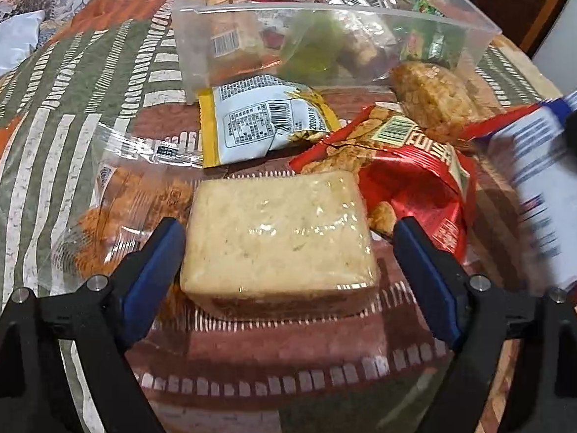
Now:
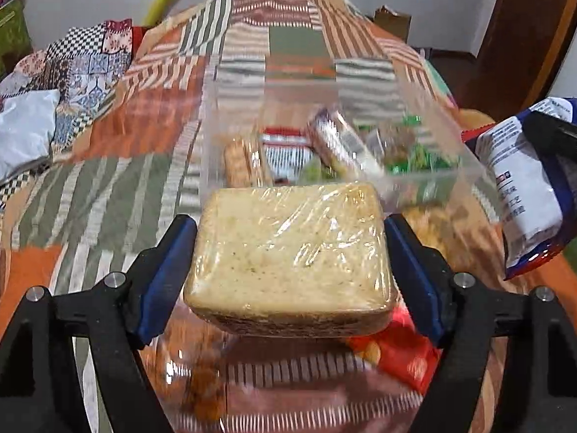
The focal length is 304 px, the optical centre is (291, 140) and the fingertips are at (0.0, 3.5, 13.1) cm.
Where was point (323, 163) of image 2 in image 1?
[315, 2]
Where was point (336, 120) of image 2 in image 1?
out of view
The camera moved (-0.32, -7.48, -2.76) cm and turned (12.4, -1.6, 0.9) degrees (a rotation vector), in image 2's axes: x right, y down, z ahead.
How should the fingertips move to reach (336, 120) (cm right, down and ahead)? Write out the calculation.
Same point in image 1: out of view, so can't triangulate
Estimated depth ~ 29.5 cm
Right of the camera = (x - centre x) * depth / focal length = (336 - 291) * 29.5 / 304 = 4.4 cm
Down from the camera = (y - centre y) * depth / focal length = (120 - 140) * 29.5 / 304 = -1.9 cm
Offset = (right, down, depth) - fingertips = (4.4, -1.9, 29.5) - (0.0, 3.5, 13.1) = (4.4, -5.4, 16.4) cm
Would closing now pinch that exact spot? no
